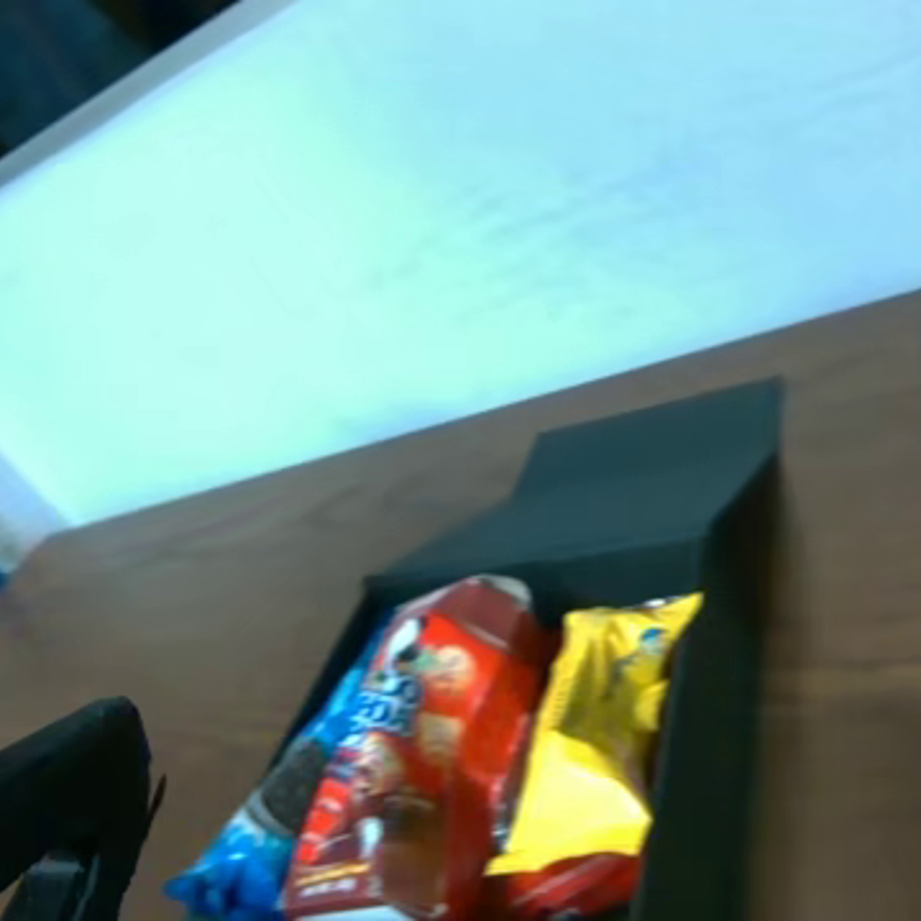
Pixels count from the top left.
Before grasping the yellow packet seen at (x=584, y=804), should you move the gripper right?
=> yes
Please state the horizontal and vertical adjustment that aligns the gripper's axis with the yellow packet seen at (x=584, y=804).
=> right by 0.5 in, down by 5.7 in
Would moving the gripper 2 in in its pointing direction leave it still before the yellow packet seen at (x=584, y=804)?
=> yes
